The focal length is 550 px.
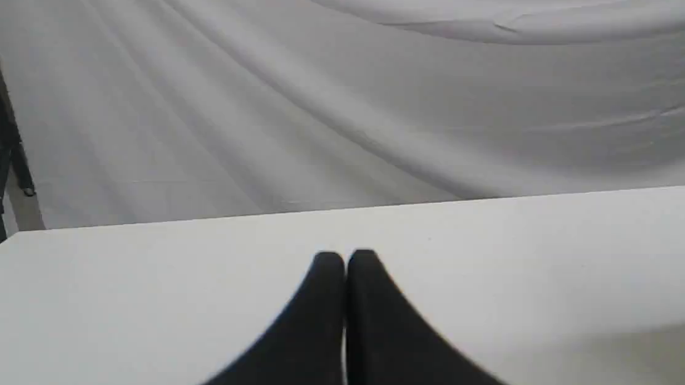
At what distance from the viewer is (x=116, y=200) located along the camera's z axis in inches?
48.78

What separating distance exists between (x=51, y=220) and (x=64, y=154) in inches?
6.23

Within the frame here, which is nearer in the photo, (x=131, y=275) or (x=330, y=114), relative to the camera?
(x=131, y=275)

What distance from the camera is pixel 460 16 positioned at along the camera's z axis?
3.452 ft

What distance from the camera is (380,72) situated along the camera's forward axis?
3.718 ft

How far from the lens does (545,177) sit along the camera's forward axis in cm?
122.8

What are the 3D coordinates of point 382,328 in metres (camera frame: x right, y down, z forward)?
(0.006, 0.020, 0.085)

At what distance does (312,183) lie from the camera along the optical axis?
1.26 m

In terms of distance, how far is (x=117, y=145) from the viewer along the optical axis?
1.20 m

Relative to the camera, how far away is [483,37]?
106.7cm

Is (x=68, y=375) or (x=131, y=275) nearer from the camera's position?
(x=68, y=375)

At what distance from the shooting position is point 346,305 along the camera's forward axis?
96mm

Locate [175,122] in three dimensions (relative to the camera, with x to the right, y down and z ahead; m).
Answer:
(-0.361, -0.152, 1.194)

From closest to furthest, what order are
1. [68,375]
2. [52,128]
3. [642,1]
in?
[68,375] → [642,1] → [52,128]

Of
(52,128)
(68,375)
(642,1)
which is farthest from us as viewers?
(52,128)

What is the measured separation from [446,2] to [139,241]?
2.333 feet

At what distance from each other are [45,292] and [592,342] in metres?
0.53

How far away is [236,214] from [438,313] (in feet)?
2.76

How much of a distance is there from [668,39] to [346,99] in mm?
624

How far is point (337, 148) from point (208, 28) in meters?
0.37

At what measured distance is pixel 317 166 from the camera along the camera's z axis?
49.18 inches

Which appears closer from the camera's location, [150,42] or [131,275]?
[131,275]

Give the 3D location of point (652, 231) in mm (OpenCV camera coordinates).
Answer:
(325, 40, 593)
